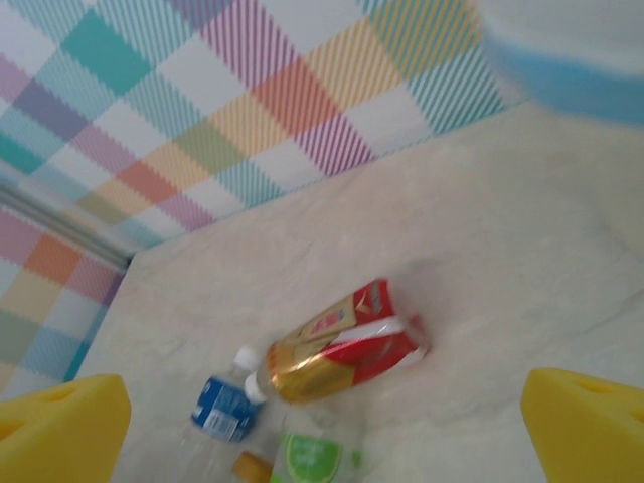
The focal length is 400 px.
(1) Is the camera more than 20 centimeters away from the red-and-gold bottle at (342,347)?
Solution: yes
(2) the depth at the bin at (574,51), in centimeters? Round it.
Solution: 14 centimeters.
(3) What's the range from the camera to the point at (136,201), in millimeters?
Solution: 755 millimeters from the camera.
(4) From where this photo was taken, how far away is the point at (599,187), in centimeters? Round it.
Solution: Roughly 26 centimeters.
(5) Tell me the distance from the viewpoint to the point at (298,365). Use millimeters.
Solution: It's about 346 millimeters away.
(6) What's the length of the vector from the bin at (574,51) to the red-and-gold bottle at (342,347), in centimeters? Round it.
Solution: Roughly 25 centimeters in a straight line.
